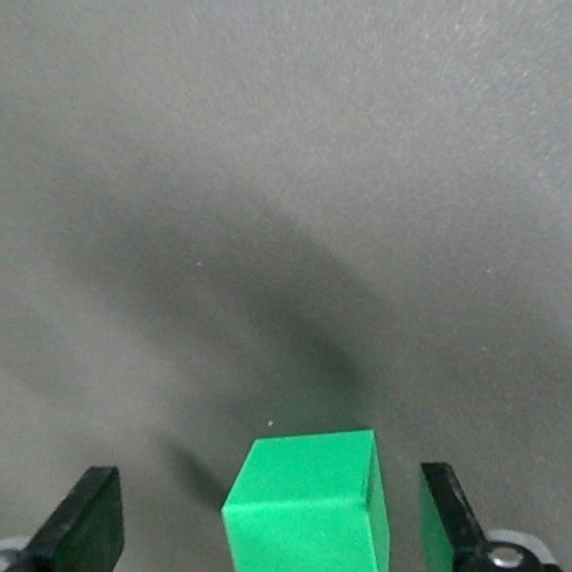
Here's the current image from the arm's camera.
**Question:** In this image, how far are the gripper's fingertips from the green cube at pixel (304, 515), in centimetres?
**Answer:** 2.5 cm.

